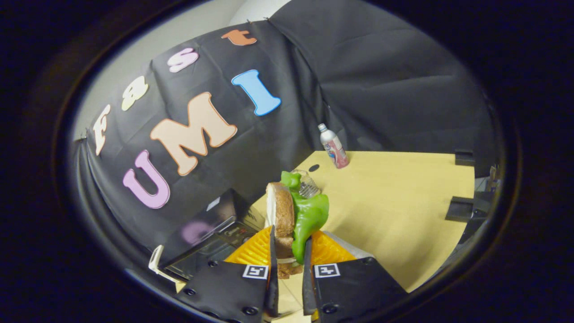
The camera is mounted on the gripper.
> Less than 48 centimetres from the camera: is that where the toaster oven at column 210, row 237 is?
yes
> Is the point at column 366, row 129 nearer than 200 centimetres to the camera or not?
yes
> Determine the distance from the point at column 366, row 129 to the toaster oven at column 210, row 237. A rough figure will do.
The real-world distance between the point at column 366, row 129 and the toaster oven at column 210, row 237 is approximately 92 centimetres.
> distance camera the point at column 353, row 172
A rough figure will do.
The estimated depth of the point at column 353, row 172 from the camera is 47 centimetres.
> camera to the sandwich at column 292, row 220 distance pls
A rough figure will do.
From the lens, the sandwich at column 292, row 220 is about 11 centimetres away.
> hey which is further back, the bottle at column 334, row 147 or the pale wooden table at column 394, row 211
Between the bottle at column 334, row 147 and the pale wooden table at column 394, row 211, the object deeper in the scene is the bottle.
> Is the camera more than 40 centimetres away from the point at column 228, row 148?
yes
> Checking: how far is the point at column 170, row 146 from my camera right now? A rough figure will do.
From where the picture was taken, the point at column 170, row 146 is about 51 centimetres away.
